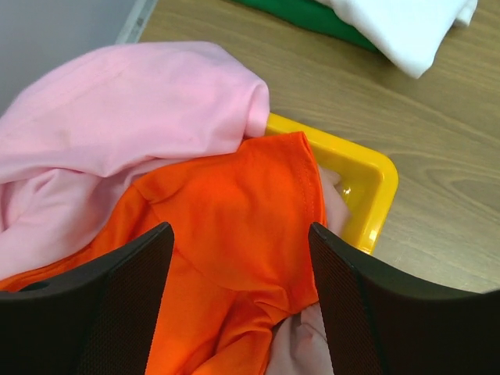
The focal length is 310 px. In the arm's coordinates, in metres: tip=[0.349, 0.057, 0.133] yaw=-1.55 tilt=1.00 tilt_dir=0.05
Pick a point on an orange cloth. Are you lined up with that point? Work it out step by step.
Orange cloth: at (240, 210)
Going straight down, the gripper lands at: (248, 230)
Gap right in the image ≈ -0.007 m
Gap up in the image ≈ 0.014 m
Image right, in the arm's axes = (cos(yaw), sin(yaw)) = (cos(-1.55), sin(-1.55)) = (0.021, -1.000)
Image up, in the arm's axes = (-sin(yaw), cos(yaw)) = (1.000, 0.021)
Move = gap right × image right + gap up × image up = -0.007 × (0.021, -1.000) + 0.014 × (1.000, 0.021) = (0.014, 0.007) m
New position = tip + move = (0.349, 0.057) + (0.014, 0.007) = (0.363, 0.064) m
Distance to move = √(0.014² + 0.007²) = 0.016 m
Lined up (within 0.02 m)? 0.016 < 0.02, so yes
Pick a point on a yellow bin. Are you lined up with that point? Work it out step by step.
Yellow bin: at (369, 173)
Going straight down, the gripper lands at: (248, 230)
Gap right in the image ≈ 0.084 m
Gap up in the image ≈ 0.037 m
Image right, in the arm's axes = (cos(yaw), sin(yaw)) = (cos(-1.55), sin(-1.55)) = (0.021, -1.000)
Image up, in the arm's axes = (-sin(yaw), cos(yaw)) = (1.000, 0.021)
Move = gap right × image right + gap up × image up = 0.084 × (0.021, -1.000) + 0.037 × (1.000, 0.021) = (0.039, -0.083) m
New position = tip + move = (0.349, 0.057) + (0.039, -0.083) = (0.388, -0.026) m
Distance to move = √(0.039² + (-0.083)²) = 0.092 m
Lined up (within 0.02 m)? 0.092 ≥ 0.02, so no
